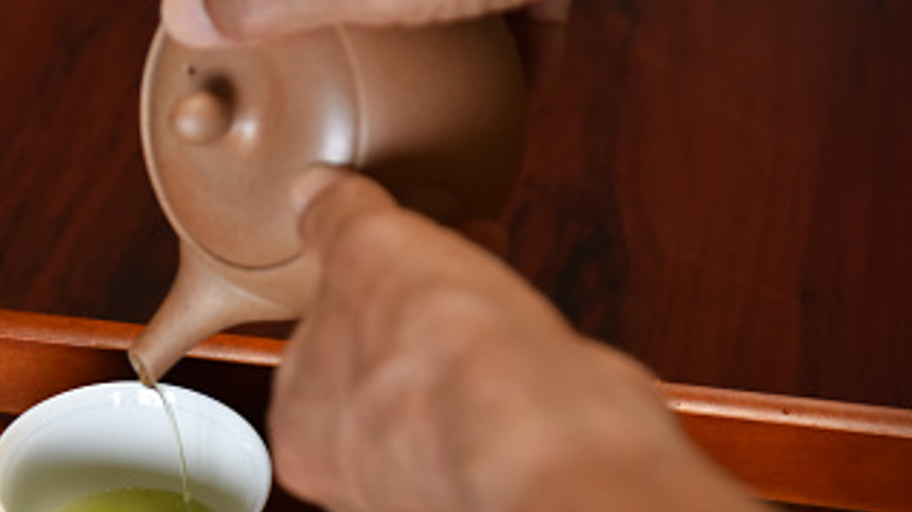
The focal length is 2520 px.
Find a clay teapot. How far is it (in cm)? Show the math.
Pixel: (310, 121)
Edges: (132, 344), (516, 52)
Size in pixels = √((516 - 132)² + (344 - 52)²) = 482 px
Physical size ≈ 12.0 cm
Distance from the camera = focal length × physical size / size in pixels = 2520 × 12.0 / 482 = 62.7 cm
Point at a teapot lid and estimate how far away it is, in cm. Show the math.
Pixel: (244, 138)
Edges: (184, 241), (315, 30)
Size in pixels = √((315 - 184)² + (241 - 30)²) = 248 px
Physical size ≈ 6.2 cm
Distance from the camera = focal length × physical size / size in pixels = 2520 × 6.2 / 248 = 63.0 cm
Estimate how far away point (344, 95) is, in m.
0.619
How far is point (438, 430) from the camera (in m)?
0.549
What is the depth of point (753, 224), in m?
0.933
